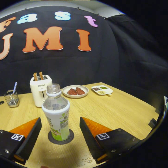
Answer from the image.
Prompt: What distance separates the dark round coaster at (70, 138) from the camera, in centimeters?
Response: 20.6 centimeters

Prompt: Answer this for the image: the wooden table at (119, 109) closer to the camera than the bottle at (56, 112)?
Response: No

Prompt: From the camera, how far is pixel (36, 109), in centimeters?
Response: 32.5 centimeters

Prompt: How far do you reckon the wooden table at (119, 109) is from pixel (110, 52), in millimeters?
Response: 895 millimeters

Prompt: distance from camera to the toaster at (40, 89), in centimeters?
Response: 32.9 centimeters

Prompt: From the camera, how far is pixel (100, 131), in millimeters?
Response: 92 millimeters

